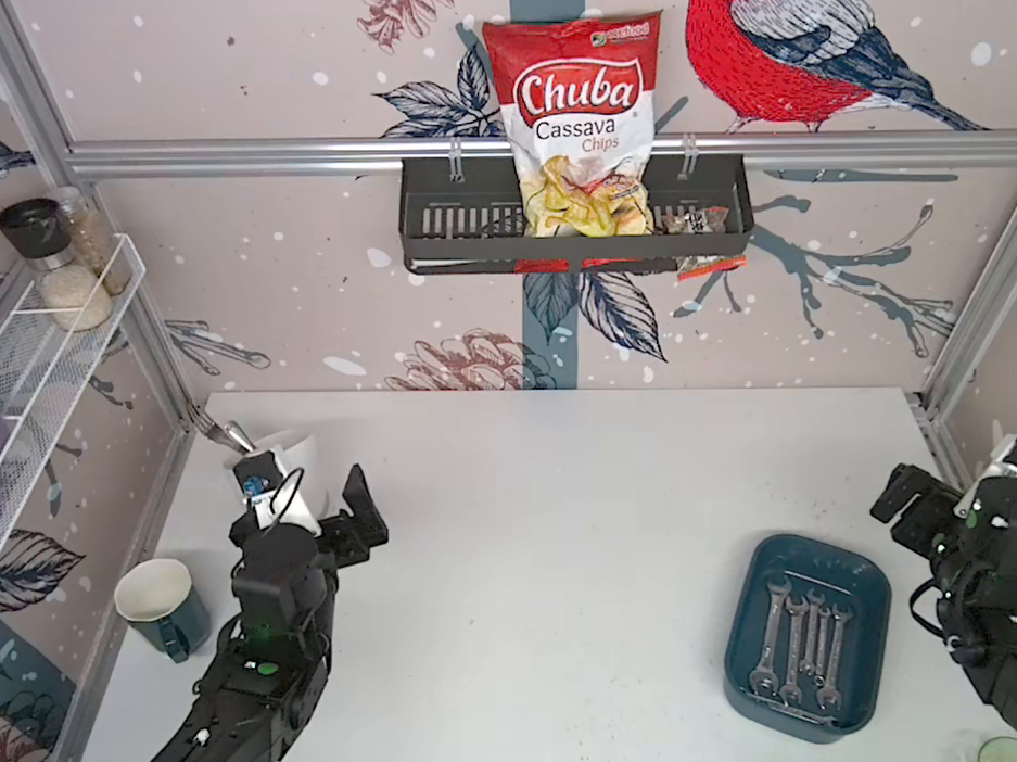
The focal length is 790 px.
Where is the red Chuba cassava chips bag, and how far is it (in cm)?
(577, 94), 81.6 cm
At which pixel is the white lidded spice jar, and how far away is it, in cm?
(76, 296), 84.3 cm
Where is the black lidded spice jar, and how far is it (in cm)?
(37, 226), 79.8 cm
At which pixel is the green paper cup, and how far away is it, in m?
(156, 595), 0.934 m
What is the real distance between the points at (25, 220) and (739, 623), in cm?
89.5
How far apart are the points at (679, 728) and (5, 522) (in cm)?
71.6
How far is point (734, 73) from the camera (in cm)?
91.9
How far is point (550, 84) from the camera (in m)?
0.806
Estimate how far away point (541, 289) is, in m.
1.150
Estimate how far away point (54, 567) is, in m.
0.964
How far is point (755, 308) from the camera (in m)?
1.185
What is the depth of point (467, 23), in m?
0.871
